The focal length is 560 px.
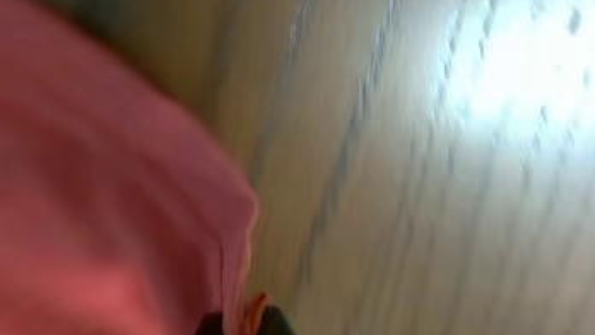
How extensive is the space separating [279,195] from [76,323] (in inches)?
1.96

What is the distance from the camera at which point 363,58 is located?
99 mm

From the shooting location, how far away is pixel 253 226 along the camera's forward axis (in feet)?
0.377

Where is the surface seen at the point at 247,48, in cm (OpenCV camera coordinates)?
(-0.9, -2.1, 9.7)

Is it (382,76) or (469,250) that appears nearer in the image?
(382,76)

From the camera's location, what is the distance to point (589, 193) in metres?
0.115

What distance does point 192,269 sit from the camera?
112mm

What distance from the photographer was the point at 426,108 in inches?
4.10

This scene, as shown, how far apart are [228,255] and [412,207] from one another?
0.128 ft

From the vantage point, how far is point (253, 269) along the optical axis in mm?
121

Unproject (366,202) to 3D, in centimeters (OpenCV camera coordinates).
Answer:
(1.4, 0.7, 11.4)

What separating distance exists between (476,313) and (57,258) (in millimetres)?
92

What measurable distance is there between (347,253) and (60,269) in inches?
2.32

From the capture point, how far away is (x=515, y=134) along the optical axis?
10.8 centimetres

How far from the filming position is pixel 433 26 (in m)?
0.096

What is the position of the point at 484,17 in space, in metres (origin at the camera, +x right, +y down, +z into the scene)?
(0.031, -0.025, 0.096)

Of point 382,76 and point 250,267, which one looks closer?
point 382,76

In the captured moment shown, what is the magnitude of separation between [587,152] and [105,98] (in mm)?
90

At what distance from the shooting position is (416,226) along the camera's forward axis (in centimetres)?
11.8
